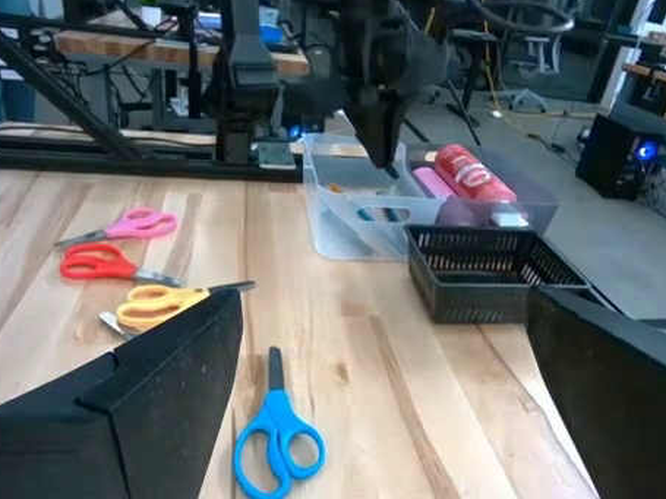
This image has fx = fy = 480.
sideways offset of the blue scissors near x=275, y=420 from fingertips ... Left by 6.1 cm.
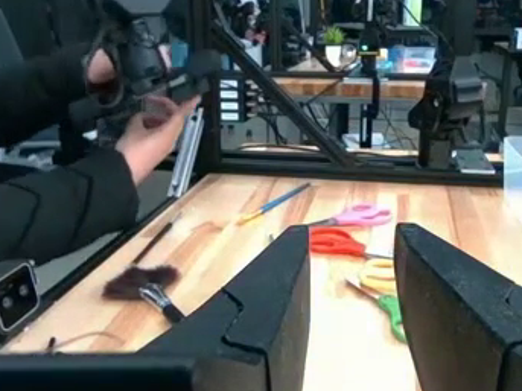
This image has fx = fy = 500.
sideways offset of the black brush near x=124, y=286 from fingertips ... Left by 19.1 cm.
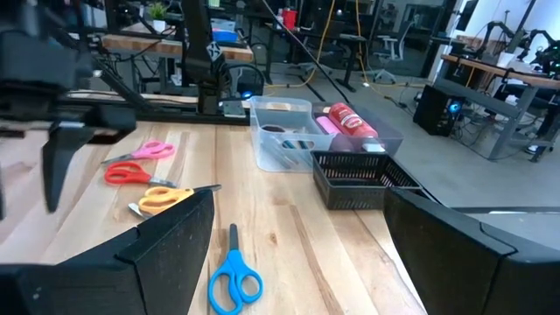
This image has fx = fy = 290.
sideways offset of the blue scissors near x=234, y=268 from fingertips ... Left by 6.1 cm.
